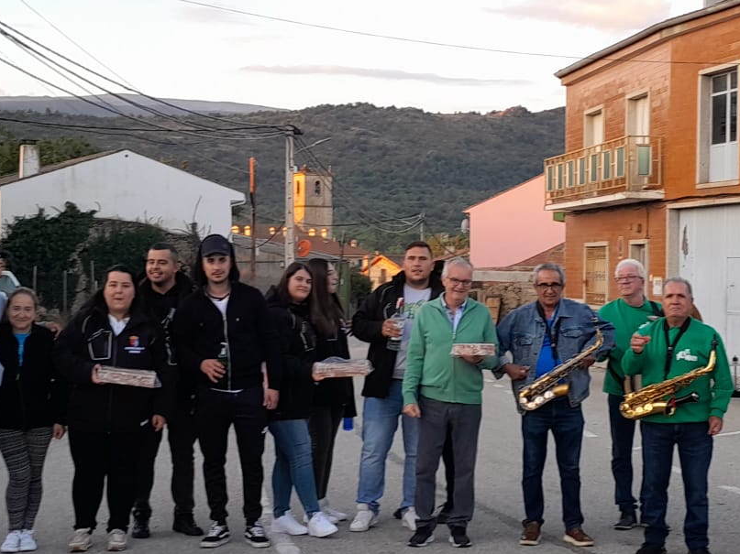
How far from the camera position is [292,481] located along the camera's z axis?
897 cm

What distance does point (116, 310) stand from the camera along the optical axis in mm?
8386

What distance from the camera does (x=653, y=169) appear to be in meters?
31.1

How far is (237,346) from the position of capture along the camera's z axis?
27.8 feet

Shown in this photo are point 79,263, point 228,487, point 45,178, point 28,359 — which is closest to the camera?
point 28,359

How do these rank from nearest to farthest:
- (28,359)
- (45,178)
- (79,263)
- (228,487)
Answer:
(28,359)
(228,487)
(79,263)
(45,178)

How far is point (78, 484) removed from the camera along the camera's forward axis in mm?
8451

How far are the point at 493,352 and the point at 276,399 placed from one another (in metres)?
1.35

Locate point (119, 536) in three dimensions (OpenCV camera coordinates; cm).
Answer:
(-148, 154, 843)

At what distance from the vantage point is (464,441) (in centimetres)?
864

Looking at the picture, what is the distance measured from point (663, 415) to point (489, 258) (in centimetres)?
5866

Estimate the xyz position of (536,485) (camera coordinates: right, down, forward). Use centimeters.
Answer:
(103, 129, 859)

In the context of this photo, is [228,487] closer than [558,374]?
No

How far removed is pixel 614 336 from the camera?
856 cm

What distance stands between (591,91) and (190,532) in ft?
95.8

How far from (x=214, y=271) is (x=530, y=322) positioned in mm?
1997

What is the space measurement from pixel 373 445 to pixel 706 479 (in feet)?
7.44

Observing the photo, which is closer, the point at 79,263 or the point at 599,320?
the point at 599,320

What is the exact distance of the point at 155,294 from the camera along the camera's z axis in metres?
8.63

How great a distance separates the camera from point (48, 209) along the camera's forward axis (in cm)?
5674

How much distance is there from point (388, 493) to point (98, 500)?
320 cm

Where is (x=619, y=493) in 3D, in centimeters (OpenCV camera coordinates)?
(166, 144, 922)
